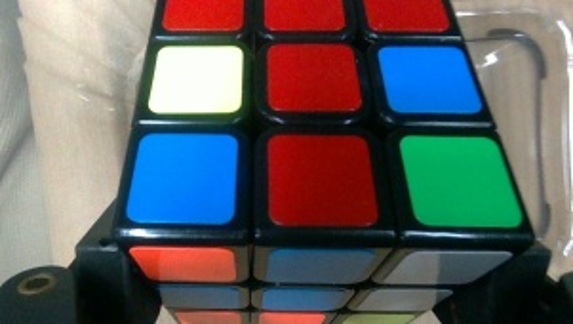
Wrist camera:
which is nearer, the spot at (134, 290) or the spot at (79, 128)
[a] the spot at (134, 290)
[b] the spot at (79, 128)
[a] the spot at (134, 290)
How far off is the spot at (446, 132) from whoever took this picture?
[a] 3.7 centimeters
[b] 1.0 centimeters
[c] 1.9 centimeters
[d] 7.2 centimeters
[d] 7.2 centimeters
How far is the spot at (198, 124) from where the picture was taken?
[a] 4.7 centimeters
[b] 3.2 centimeters
[c] 6.9 centimeters
[c] 6.9 centimeters
depth from camera for the spot at (431, 208)
[a] 29.1 centimeters
[b] 3.1 centimeters
[c] 6.5 centimeters
[d] 13.7 centimeters
[c] 6.5 centimeters
Estimate how far from the lens the spot at (444, 273) is.
[a] 7.2 centimeters
[b] 4.0 centimeters
[a] 7.2 centimeters
If I'm looking through this camera, how far away is the spot at (189, 204)?
[a] 6.3 centimeters
[b] 3.8 centimeters
[a] 6.3 centimeters
How far is the spot at (431, 208) to the spot at (444, 273)?
1.5 centimeters.
